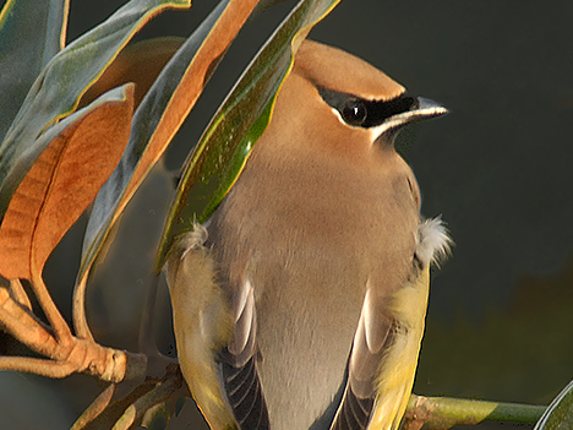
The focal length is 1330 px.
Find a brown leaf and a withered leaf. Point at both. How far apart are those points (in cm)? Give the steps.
Brown leaf: at (207, 61), depth ≈ 31.7 cm
Withered leaf: at (63, 185), depth ≈ 31.8 cm
Difference across the image ≈ 4.5 cm
Depth difference = 31.8 − 31.7 = 0.1 cm
Total distance = √(difference across the image² + depth difference²) = √(4.5² + 0.1²) = 4.5 cm
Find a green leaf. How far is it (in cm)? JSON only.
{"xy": [263, 85], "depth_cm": 30.1}
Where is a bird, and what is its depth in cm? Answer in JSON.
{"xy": [309, 319], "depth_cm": 35.9}
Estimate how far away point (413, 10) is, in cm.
44.8
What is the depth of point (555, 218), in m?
0.454
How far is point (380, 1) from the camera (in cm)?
44.8
